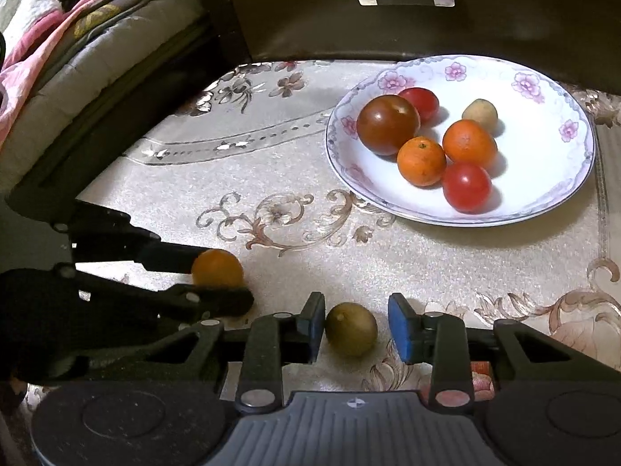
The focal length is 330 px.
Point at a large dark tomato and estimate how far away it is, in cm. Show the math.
Position in the image: (387, 121)
Edge pixels: (365, 145), (408, 101)
Size in the image = sqrt((408 - 365)^2 + (145 - 101)^2) = 62 px
Real size ≈ 4.1 cm
Distance from the camera = focal length * real size / size in the image = 330 * 4.1 / 62 = 21.8 cm
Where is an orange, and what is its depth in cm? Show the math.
Position in the image: (422, 158)
Edge pixels: (410, 182), (432, 140)
Size in the image = sqrt((432 - 410)^2 + (182 - 140)^2) = 47 px
Real size ≈ 2.9 cm
Distance from the camera = focal length * real size / size in the image = 330 * 2.9 / 47 = 20.4 cm
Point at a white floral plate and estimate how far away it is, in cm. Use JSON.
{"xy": [543, 135], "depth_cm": 20.2}
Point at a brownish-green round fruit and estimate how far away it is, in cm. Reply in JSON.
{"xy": [350, 327], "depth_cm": 14.3}
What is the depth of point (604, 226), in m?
0.162
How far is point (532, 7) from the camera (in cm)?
20.4
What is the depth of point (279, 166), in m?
0.255
